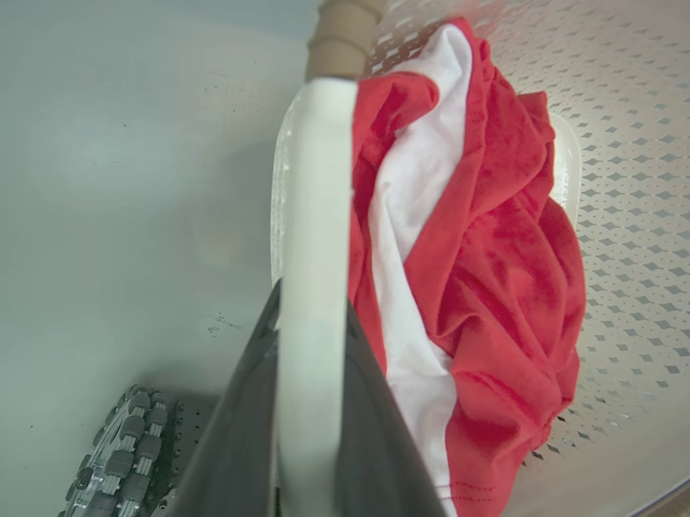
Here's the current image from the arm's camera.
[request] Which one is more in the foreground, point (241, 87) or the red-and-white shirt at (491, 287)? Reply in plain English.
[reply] The red-and-white shirt at (491, 287) is nearer.
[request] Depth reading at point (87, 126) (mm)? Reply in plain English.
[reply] Point (87, 126) sits about 303 millimetres away.
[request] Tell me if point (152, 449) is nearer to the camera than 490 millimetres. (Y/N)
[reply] Y
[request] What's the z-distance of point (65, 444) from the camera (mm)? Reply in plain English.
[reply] Roughly 349 millimetres from the viewpoint.
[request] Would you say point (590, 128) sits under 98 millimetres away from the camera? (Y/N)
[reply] N
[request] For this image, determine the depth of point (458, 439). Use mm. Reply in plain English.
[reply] About 150 millimetres from the camera.
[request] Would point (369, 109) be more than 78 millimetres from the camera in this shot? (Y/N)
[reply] Y
